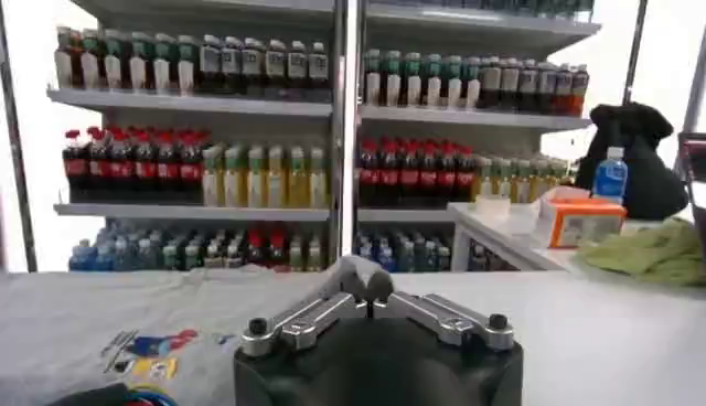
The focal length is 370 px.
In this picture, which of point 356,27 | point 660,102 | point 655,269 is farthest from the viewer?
point 660,102

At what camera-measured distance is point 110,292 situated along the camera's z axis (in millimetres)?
444

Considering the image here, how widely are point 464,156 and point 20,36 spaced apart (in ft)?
6.644

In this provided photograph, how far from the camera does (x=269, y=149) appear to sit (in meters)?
1.321

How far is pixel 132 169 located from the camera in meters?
1.197

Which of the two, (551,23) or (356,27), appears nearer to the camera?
(356,27)

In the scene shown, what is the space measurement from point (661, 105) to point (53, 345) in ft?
8.951

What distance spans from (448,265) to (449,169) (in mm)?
357

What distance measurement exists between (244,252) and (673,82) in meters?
2.445

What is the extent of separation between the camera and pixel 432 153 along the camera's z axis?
4.355ft

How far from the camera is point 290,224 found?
1.470 metres

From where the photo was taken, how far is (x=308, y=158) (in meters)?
1.284

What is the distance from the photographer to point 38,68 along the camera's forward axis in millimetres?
1669

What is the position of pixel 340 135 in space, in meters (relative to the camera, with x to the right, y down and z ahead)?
(-0.052, -0.227, 1.116)

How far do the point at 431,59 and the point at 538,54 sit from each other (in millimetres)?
615

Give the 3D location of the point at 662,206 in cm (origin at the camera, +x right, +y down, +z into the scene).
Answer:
(87.4, -0.8, 103.5)

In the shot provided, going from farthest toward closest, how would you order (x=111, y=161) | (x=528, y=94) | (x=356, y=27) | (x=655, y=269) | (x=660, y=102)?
1. (x=660, y=102)
2. (x=528, y=94)
3. (x=111, y=161)
4. (x=356, y=27)
5. (x=655, y=269)

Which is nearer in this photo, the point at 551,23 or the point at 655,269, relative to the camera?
the point at 655,269

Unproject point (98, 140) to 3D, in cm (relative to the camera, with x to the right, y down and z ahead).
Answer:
(-86.7, -23.1, 121.0)

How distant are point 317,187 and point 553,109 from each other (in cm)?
94.4

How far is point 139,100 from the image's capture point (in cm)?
116.3

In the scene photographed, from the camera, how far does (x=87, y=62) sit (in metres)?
1.142
